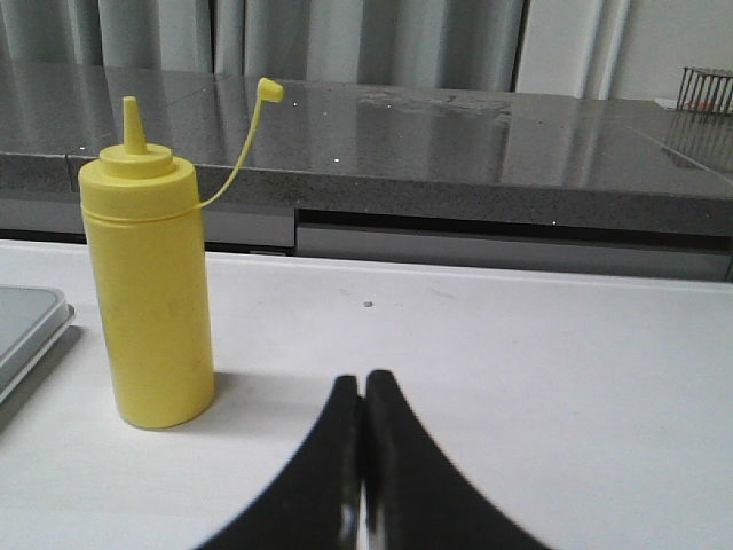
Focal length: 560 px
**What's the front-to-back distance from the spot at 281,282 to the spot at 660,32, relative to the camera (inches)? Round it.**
Approximately 20 in

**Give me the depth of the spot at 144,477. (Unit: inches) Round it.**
Approximately 13 in

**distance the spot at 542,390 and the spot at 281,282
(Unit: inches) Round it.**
Approximately 10 in

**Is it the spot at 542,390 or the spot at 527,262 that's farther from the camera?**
The spot at 527,262

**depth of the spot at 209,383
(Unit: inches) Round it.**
Approximately 15 in

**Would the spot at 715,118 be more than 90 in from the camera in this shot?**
No

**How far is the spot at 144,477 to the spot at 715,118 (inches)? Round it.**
Approximately 40 in

